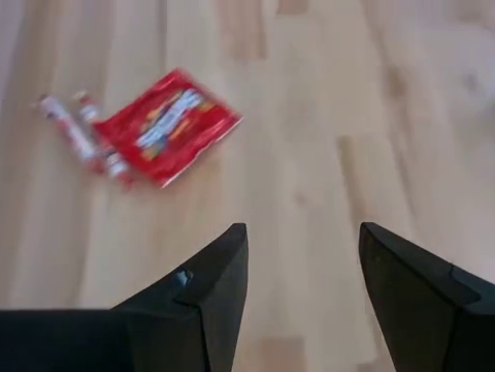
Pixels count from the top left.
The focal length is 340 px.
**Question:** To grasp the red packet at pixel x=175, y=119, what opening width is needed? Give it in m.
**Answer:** 0.080 m

